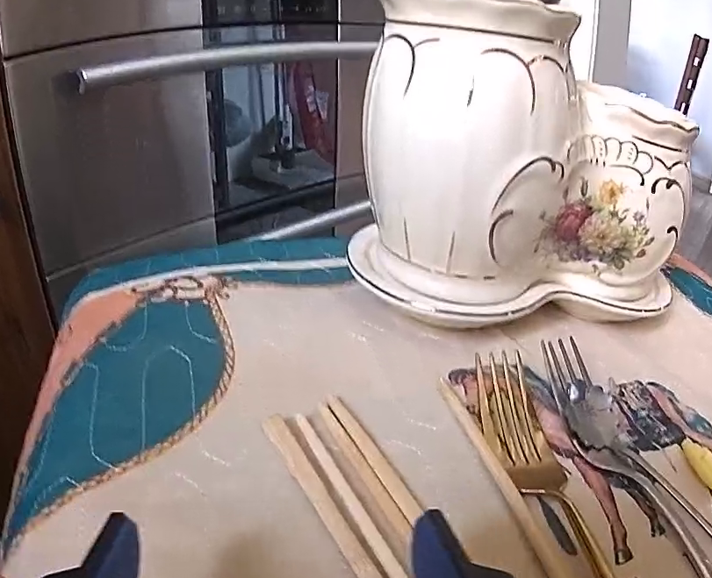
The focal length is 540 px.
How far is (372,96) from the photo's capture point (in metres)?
0.22

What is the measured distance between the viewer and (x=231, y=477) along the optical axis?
165mm

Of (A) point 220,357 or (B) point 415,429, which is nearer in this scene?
(B) point 415,429

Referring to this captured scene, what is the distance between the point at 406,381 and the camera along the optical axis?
0.715 ft

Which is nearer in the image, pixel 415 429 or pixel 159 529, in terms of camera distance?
pixel 159 529

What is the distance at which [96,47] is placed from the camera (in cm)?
40.8

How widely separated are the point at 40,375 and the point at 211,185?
27.0cm

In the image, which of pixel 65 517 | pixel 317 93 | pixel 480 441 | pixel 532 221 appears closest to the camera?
pixel 65 517

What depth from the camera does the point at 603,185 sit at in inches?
8.72

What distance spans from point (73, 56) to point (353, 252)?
1.080 feet

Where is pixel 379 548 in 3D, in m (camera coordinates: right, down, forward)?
(0.009, 0.075, 0.146)

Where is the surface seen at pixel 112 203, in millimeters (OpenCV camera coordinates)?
(-229, -90, 482)

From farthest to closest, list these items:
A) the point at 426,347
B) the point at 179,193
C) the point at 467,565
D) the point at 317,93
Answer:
the point at 317,93
the point at 179,193
the point at 426,347
the point at 467,565

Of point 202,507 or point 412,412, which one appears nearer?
point 202,507

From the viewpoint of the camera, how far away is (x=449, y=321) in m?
0.24

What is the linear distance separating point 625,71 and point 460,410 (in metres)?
1.31

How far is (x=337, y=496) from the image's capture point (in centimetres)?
16.4

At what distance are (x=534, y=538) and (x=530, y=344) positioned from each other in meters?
0.11

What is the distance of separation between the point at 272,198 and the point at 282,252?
0.35 metres

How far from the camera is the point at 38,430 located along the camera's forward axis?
0.591 ft

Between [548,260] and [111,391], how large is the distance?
0.20m

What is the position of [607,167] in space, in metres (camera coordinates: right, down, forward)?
(0.113, -0.058, 0.219)

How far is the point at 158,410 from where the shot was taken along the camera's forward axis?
0.19 m
